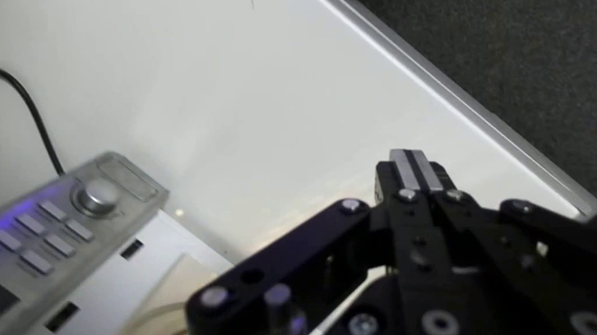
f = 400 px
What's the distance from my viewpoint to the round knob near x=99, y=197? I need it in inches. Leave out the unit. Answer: 14.4
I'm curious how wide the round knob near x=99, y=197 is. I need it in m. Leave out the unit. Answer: 0.032
